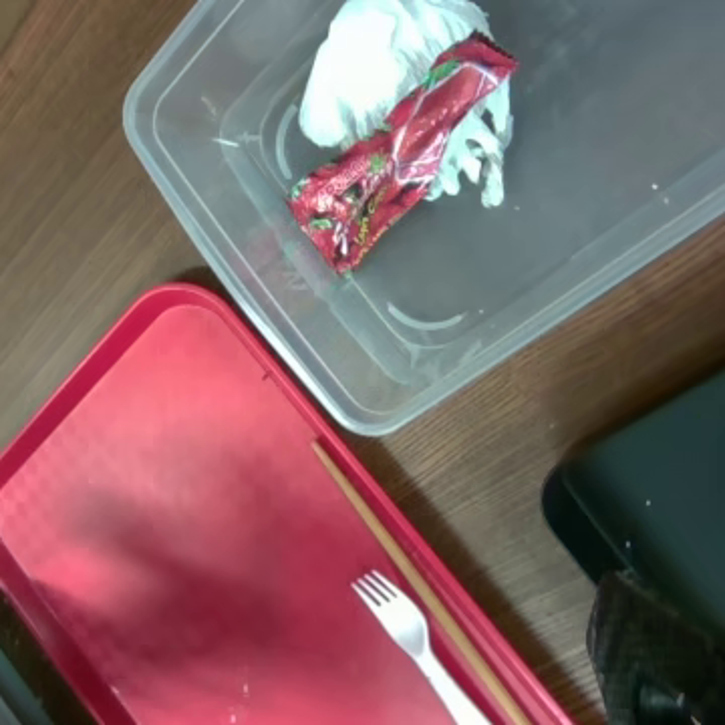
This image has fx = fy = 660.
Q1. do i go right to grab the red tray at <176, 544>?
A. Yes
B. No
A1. B. No

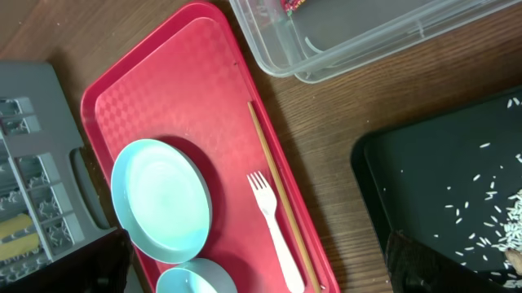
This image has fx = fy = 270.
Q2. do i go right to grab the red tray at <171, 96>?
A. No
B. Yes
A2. A. No

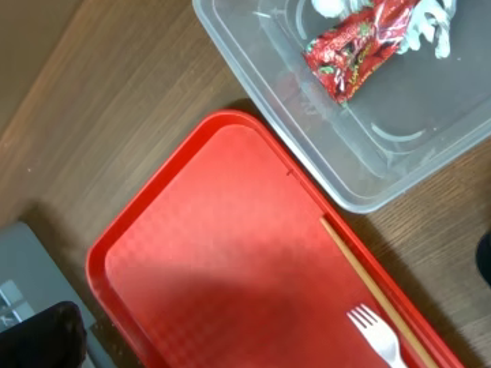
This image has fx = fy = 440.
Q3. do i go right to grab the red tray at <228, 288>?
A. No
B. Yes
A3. A. No

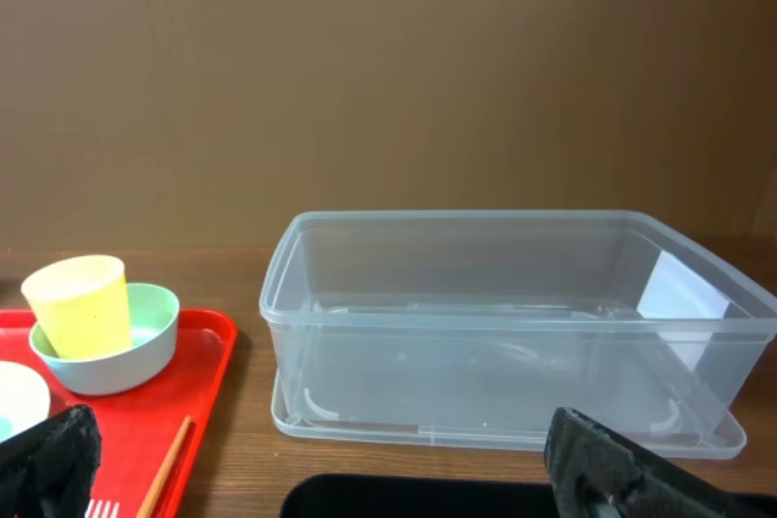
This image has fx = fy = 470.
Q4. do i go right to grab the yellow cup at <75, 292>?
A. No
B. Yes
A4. A. No

